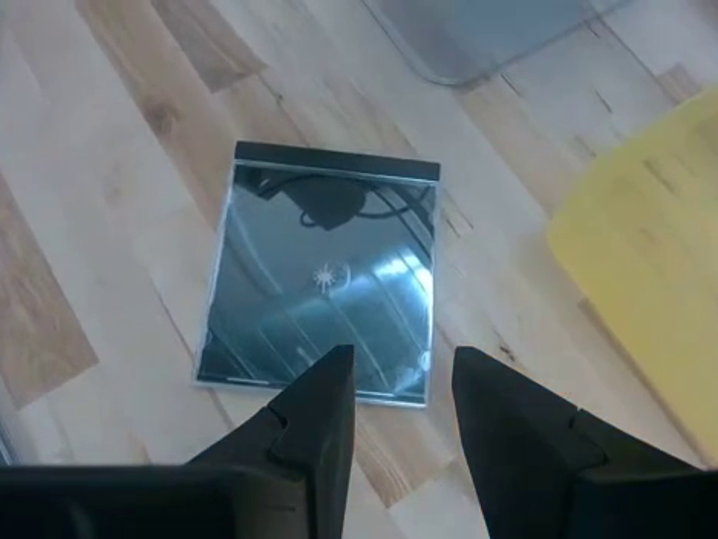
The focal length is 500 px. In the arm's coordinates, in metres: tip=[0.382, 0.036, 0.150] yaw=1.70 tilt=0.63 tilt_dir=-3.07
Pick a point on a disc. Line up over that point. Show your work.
Disc: at (323, 284)
Where the gripper would land: (363, 395)
Error right in the picture ~ -0.022 m
Error up in the picture ~ 0.061 m
Picture right, in the arm's axes = (cos(yaw), sin(yaw)) = (cos(1.70), sin(1.70)) = (-0.129, 0.992)
Picture up, in the arm's axes = (-sin(yaw), cos(yaw)) = (-0.992, -0.129)
Move = error right * picture right + error up * picture up = -0.022 * (-0.129, 0.992) + 0.061 * (-0.992, -0.129) = (-0.058, -0.030) m
Target = tip + move = (0.382, 0.036) + (-0.058, -0.030) = (0.324, 0.006) m
Length of the move = sqrt((-0.058)**2 + (-0.030)**2) = 0.065 m
Already lined up (within 0.02 m)? 0.065 >= 0.02, so no
